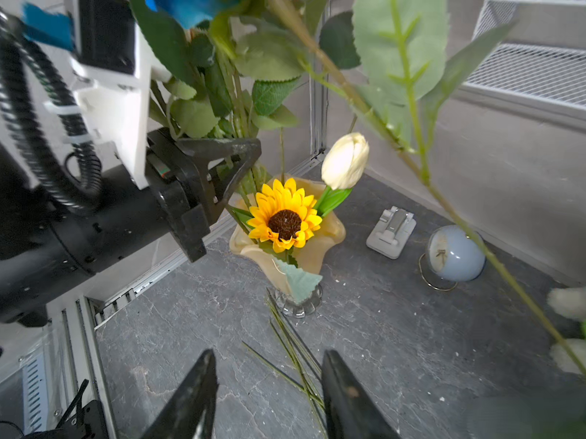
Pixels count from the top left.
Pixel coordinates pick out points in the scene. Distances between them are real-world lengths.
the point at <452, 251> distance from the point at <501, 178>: 17.6 centimetres.
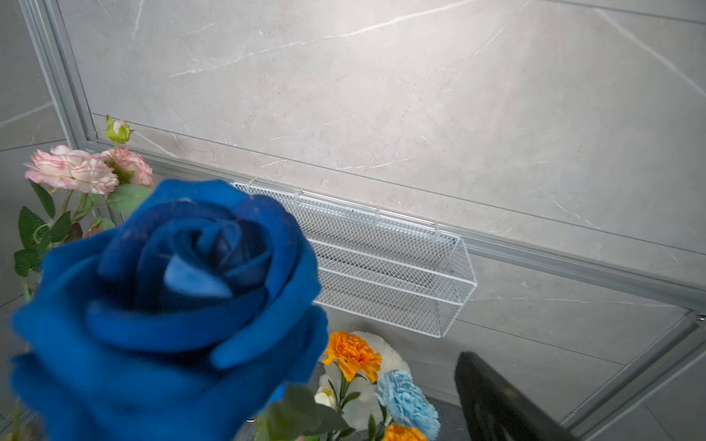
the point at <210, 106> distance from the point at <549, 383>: 89.7 centimetres.
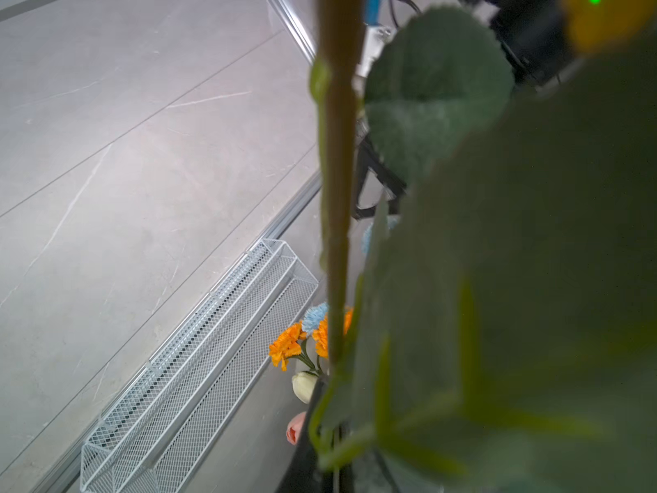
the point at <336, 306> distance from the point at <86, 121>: 61.4 centimetres.
